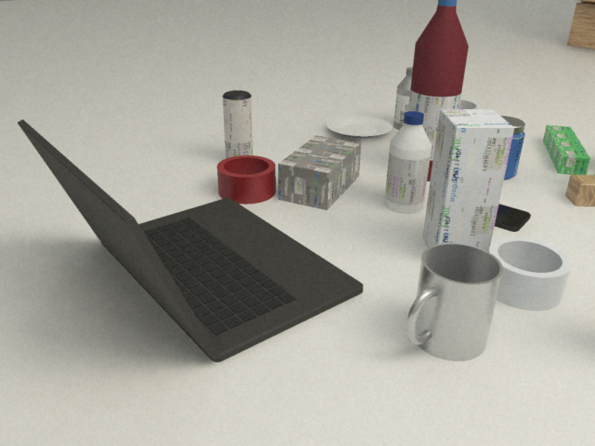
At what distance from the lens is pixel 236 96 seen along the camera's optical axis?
1006 millimetres

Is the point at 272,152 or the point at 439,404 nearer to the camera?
the point at 439,404

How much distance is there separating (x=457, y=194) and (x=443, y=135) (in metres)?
0.08

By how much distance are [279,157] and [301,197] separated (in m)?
0.21

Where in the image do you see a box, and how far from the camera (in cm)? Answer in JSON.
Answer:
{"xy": [319, 172], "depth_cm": 88.0}

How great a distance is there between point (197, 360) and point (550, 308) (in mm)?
422

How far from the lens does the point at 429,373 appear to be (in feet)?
1.89

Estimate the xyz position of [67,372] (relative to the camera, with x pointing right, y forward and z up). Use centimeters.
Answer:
(-23.5, 57.1, -15.3)

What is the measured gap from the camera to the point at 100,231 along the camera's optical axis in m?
0.70

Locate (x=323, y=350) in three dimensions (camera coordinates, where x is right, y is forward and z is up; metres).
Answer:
(0.028, 0.606, -0.138)

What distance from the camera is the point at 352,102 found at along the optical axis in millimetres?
1466

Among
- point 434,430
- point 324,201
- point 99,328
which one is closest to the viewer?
point 434,430

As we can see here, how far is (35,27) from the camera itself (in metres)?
2.44

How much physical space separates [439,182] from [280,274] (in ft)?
0.80

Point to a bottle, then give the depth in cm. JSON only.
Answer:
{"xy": [438, 69], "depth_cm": 92.2}

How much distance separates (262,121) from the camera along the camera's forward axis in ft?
4.30

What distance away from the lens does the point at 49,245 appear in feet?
2.61

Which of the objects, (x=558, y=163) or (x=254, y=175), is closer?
(x=254, y=175)

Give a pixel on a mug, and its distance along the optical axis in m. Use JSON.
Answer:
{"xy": [454, 303], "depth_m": 0.561}

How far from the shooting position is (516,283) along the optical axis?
666 millimetres
